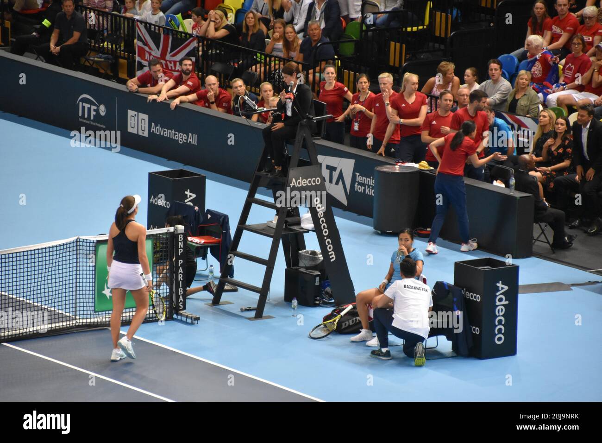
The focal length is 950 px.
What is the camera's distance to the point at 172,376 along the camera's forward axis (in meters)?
9.44

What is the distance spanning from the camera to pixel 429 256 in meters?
13.5

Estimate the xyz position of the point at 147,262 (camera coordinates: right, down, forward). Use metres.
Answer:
(-1.54, 0.41, 9.55)

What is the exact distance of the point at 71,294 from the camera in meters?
11.2

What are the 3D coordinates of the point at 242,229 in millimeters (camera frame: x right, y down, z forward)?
(-705, 93, 11547)

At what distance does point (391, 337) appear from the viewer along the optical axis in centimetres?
1067

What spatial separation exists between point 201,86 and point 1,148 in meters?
4.42

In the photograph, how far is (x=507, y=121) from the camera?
50.8ft

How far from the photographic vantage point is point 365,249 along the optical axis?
13719 mm

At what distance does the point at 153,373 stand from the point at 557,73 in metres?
10.0

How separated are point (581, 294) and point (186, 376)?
537 centimetres

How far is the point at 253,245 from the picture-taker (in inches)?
547

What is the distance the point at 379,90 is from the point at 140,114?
4861 millimetres

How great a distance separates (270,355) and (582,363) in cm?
325

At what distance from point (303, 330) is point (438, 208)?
3539mm

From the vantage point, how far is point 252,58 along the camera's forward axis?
19.2m

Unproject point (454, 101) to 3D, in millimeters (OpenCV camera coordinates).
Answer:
(2553, -1997, 15875)

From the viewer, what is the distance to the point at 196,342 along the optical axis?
34.1ft
